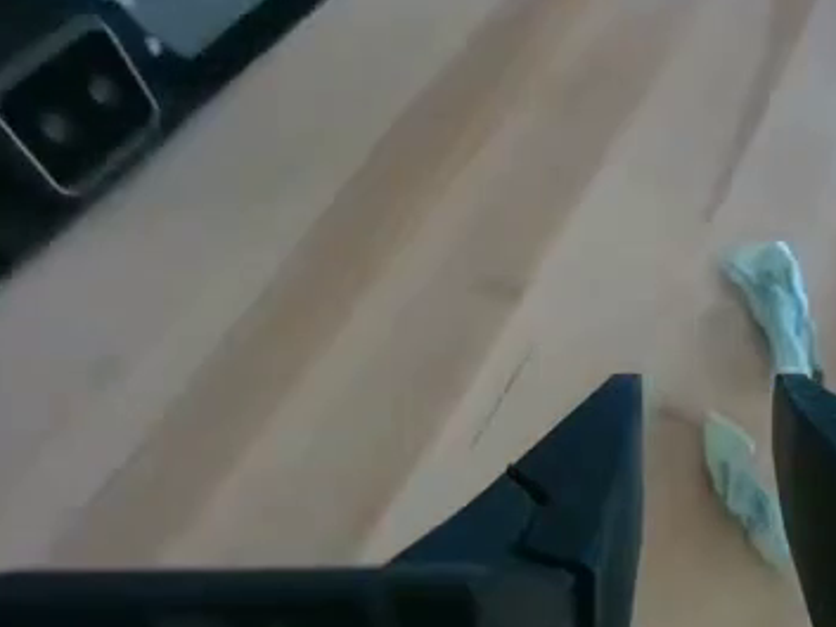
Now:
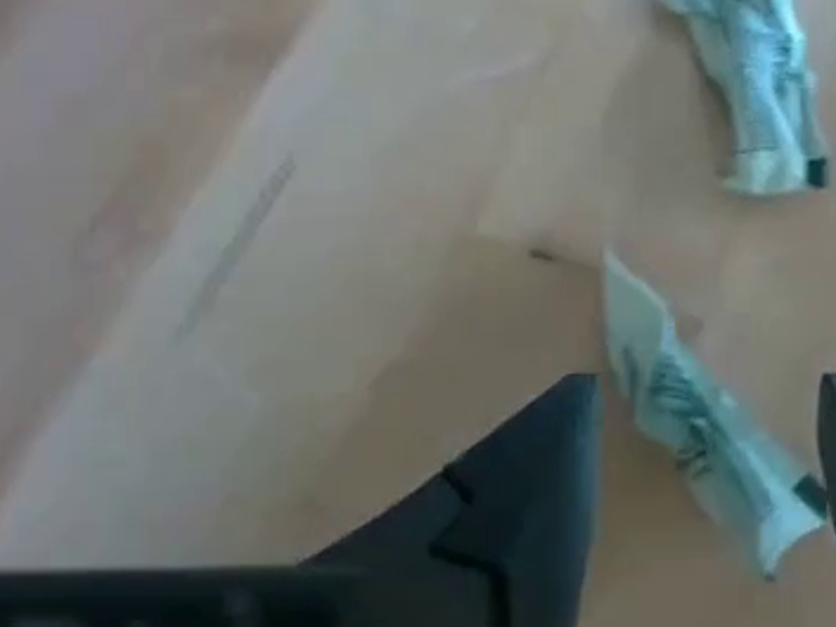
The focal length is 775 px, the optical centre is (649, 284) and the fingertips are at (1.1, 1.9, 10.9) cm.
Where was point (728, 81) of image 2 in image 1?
[767, 324]
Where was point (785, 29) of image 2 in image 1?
[798, 297]
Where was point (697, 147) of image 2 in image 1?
[752, 361]
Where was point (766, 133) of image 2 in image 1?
[791, 355]
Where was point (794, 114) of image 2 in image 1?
[806, 345]
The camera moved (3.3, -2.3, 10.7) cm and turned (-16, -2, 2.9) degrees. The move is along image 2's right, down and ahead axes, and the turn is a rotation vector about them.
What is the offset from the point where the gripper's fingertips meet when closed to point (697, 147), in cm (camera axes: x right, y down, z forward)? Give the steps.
In image 1: (752, 361)
Lens distortion: small
With the camera's turn undone = (752, 361) rotated by (16, 2, -2.9) degrees = (780, 137)
Disparity in x = 780 - 697 = 83 px
Pixels from centre = 780 - 649 = 131 px
Depth = (focal length * move right - pixels from centre * move ahead) / disparity = (775 * 3.3 - 131 * 10.7) / 83 = (2557.5 - 1401.7) / 83 = 1155.8 / 83 = 13.9 cm
Right of the camera = (x - centre x) * depth / focal length = (697 - 649) * 13.9 / 775 = 0.9 cm
Down from the camera = (y - centre y) * depth / focal length = (147 - 284) * 13.9 / 775 = -2.5 cm
Offset = (right, down, depth) - fingertips = (0.9, -2.5, 13.9) - (1.1, 1.9, 10.9) = (-0.2, -4.4, 3.0) cm
Between the fingers? no
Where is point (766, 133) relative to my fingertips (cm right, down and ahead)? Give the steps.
In image 1: (791, 355)
Lens distortion: small
With the camera's turn undone = (791, 355) rotated by (16, 2, -2.9) degrees = (820, 128)
Disparity in x = 820 - 766 = 54 px
Pixels from centre = 820 - 649 = 171 px
Depth = (focal length * move right - pixels from centre * move ahead) / disparity = (775 * 3.3 - 171 * 10.7) / 54 = (2557.5 - 1829.7) / 54 = 727.8 / 54 = 13.5 cm
Right of the camera = (x - centre x) * depth / focal length = (766 - 649) * 13.5 / 775 = 2.0 cm
Down from the camera = (y - centre y) * depth / focal length = (133 - 284) * 13.5 / 775 = -2.6 cm
Offset = (right, down, depth) - fingertips = (2.0, -2.6, 13.5) - (1.1, 1.9, 10.9) = (0.9, -4.5, 2.6) cm
Between the fingers? no
